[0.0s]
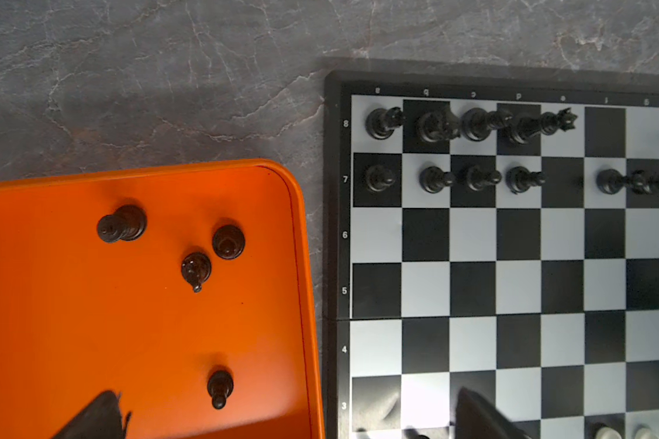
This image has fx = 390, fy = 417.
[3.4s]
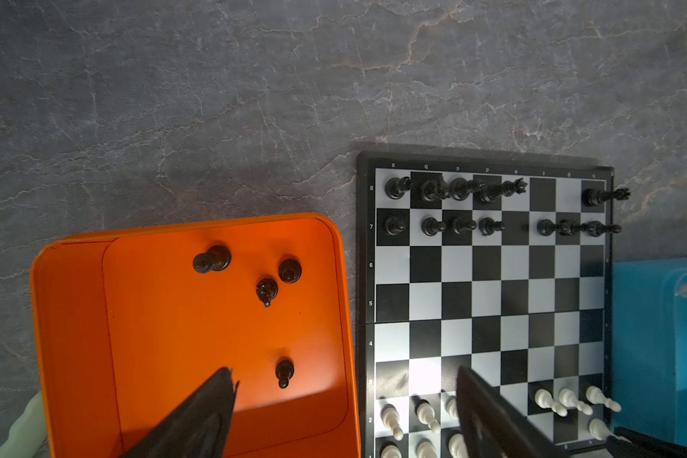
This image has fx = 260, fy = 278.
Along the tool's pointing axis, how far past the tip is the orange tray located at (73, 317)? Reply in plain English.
Moving straight along its axis, the tool tip reaches the level of the orange tray located at (73, 317) after 70 mm.
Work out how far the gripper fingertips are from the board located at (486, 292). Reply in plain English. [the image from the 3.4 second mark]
Measured at the fingertips, my distance to the board located at (486, 292) is 204 mm.
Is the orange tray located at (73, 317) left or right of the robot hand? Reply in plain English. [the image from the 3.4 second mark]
The orange tray located at (73, 317) is positioned to the gripper's left.
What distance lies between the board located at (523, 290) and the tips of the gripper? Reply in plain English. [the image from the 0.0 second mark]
The Euclidean distance from the gripper fingertips to the board located at (523, 290) is 220 mm.
